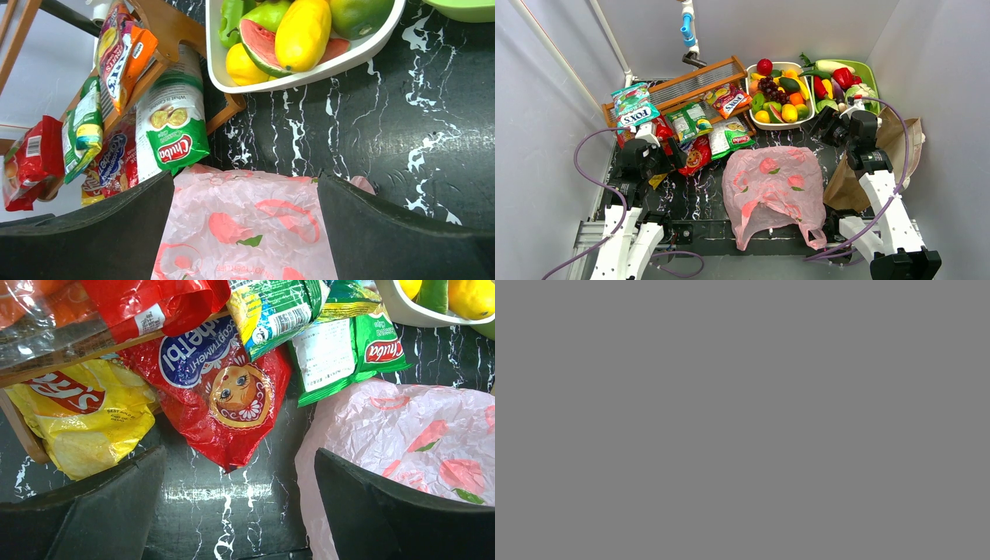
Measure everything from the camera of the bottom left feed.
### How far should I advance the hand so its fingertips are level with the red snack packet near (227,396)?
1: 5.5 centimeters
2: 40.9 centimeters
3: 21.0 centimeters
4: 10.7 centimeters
4

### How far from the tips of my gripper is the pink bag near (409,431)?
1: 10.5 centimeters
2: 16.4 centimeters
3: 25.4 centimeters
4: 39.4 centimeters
3

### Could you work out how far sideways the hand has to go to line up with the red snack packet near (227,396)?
1.3 centimeters left

